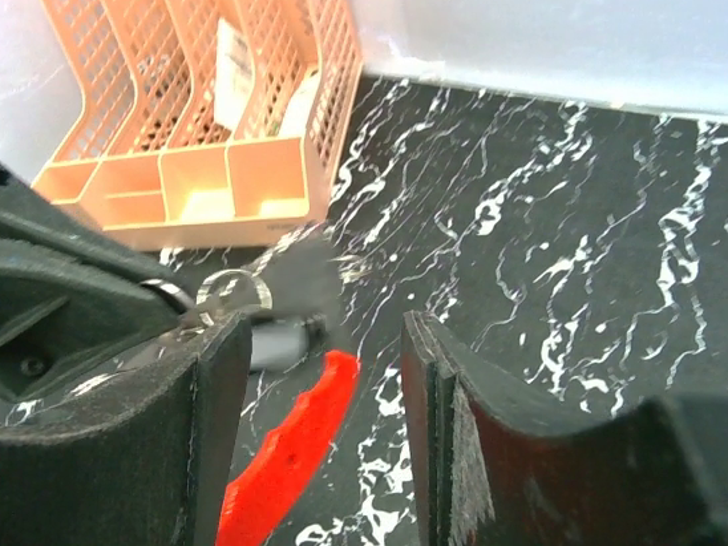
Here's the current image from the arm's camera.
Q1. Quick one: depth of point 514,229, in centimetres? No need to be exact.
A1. I'd estimate 48 cm.

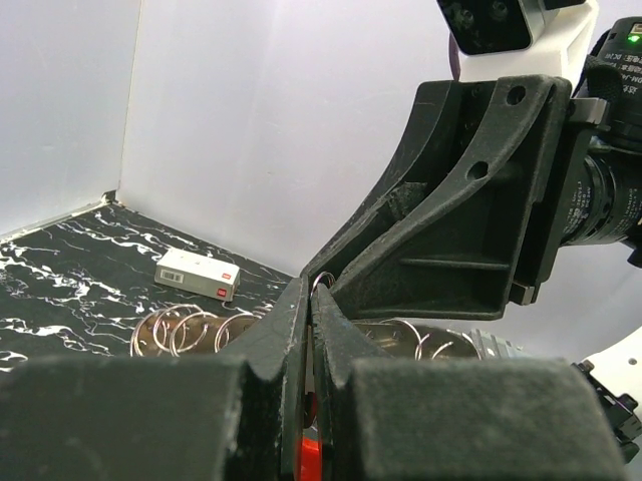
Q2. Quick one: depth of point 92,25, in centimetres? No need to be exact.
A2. I'd estimate 59 cm.

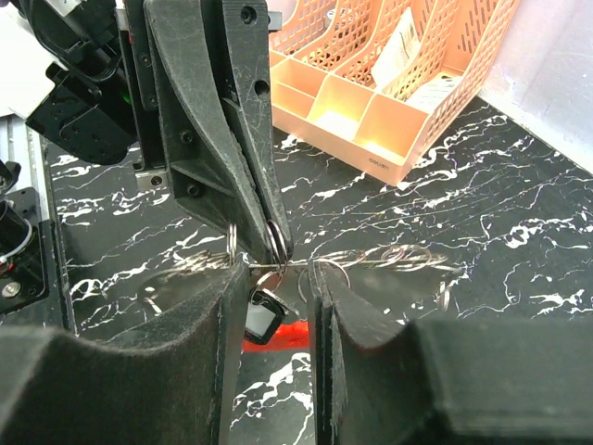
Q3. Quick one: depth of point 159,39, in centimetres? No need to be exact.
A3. I'd estimate 15 cm.

